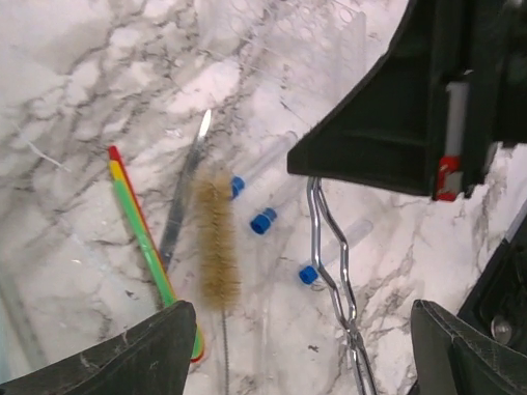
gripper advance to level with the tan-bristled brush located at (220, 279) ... 3.6 inches
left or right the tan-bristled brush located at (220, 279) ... left
